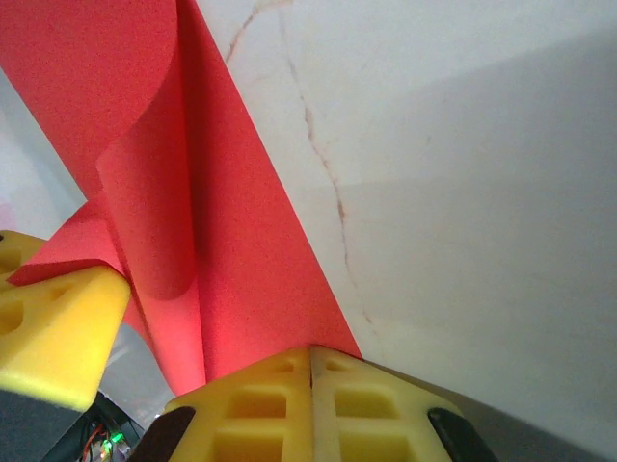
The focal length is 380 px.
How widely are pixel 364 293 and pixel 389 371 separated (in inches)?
0.75

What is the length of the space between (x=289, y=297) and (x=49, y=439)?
9.1 centimetres

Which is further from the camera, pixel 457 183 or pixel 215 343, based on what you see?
pixel 215 343

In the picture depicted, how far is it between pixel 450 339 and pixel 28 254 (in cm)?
12.4

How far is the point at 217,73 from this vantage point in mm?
70

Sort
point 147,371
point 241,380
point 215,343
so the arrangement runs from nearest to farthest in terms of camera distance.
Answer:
point 241,380 < point 215,343 < point 147,371

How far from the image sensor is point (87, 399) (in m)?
0.110

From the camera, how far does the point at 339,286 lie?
76mm

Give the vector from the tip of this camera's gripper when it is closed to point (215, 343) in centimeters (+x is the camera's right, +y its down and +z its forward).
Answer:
(-3.2, 0.4, 3.2)

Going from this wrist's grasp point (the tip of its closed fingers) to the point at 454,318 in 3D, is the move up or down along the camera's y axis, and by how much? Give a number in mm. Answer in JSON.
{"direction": "up", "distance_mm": 19}

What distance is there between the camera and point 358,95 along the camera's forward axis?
0.055 m

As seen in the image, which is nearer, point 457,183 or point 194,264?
point 457,183

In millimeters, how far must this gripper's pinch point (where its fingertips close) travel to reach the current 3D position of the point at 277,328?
13

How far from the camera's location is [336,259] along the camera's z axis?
2.86 inches

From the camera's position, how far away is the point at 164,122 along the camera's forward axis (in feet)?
0.250

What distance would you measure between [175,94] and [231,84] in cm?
1.5

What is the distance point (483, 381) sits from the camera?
0.208 feet

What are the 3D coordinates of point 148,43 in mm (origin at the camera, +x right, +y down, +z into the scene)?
(-34, -40, 80)

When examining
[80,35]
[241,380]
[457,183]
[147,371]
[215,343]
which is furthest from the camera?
[147,371]

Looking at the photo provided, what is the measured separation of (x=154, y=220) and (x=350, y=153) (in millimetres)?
52

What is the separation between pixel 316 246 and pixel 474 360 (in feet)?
0.112

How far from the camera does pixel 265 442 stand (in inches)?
2.33

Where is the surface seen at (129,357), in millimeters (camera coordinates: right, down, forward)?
(-109, 78, 232)

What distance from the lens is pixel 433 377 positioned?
70mm

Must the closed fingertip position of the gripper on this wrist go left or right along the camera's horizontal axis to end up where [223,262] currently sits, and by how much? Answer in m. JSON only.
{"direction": "left", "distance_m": 0.023}

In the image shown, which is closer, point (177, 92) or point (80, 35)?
point (177, 92)

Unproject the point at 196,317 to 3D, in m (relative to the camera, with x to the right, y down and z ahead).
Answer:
(-0.035, 0.028, 0.121)
